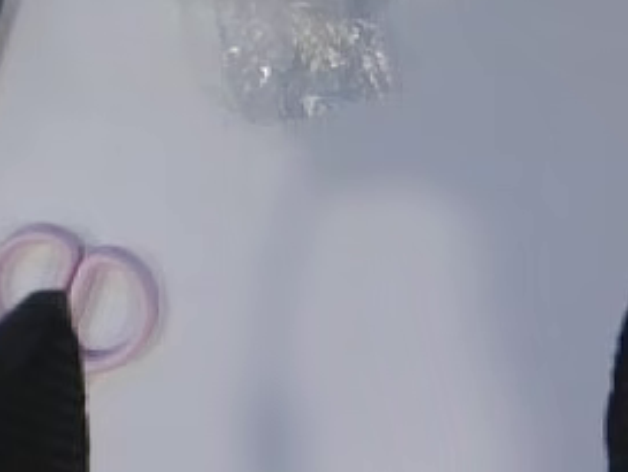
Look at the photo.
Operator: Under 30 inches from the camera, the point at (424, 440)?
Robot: yes
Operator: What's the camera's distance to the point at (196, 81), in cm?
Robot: 34.2 centimetres from the camera.
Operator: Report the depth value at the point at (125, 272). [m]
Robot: 0.342 metres from the camera.
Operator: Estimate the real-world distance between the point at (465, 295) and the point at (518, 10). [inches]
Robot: Looks like 3.3 inches.
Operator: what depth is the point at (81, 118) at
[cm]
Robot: That's 34.7 centimetres.
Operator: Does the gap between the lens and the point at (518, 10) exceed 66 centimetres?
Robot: no
